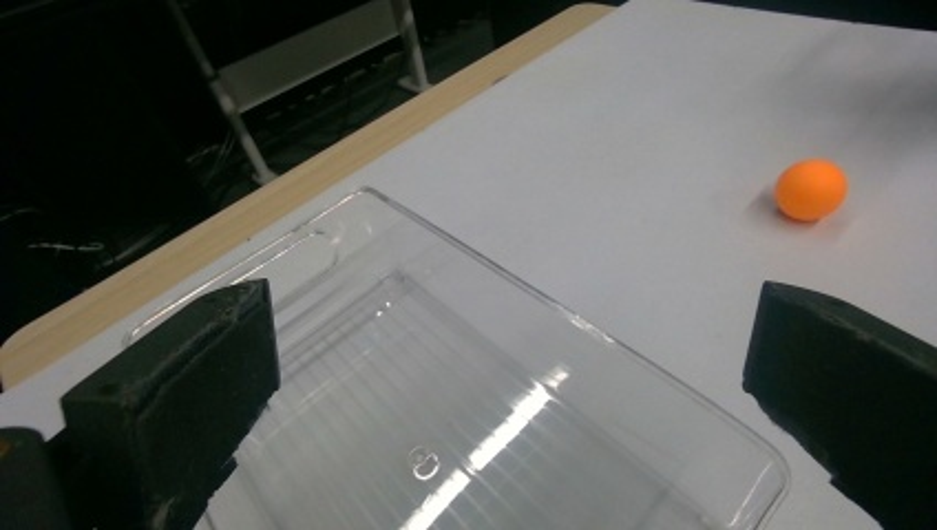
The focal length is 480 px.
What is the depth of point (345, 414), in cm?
28.1
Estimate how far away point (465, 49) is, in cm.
224.5
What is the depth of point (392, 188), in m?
0.429
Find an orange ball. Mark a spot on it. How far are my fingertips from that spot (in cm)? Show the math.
Where the fingertips would meet: at (509, 297), depth: about 11.4 cm
Orange ball: at (812, 186), depth: about 30.8 cm
Ahead = object depth - fingertip depth = 30.8 - 11.4 = 19.4 cm
Right of the fingertips: about 21.3 cm
Down from the fingertips: about -5.8 cm
Total distance = sqrt(ahead^2 + right^2 + down^2) = sqrt(19.4^2 + 21.3^2 + (-5.8)^2) = 29.4 cm
